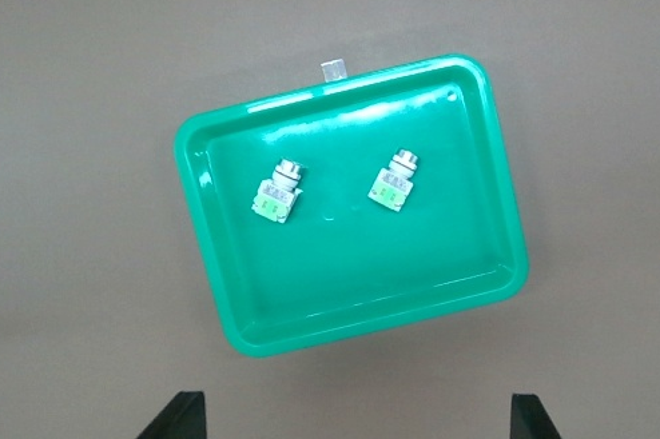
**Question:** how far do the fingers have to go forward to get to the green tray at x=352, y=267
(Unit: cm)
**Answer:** Approx. 40.8 cm.

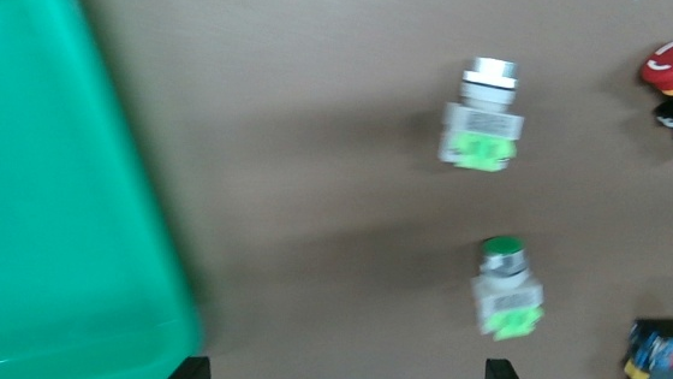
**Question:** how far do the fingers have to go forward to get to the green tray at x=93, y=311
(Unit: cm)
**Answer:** Approx. 14.8 cm.

